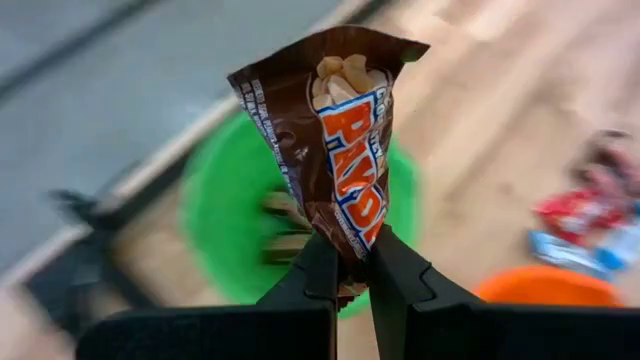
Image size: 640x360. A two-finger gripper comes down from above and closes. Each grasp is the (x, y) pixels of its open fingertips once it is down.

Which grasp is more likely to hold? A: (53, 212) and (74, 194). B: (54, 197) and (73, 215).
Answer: A

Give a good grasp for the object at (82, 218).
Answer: [[54, 219], [75, 193]]

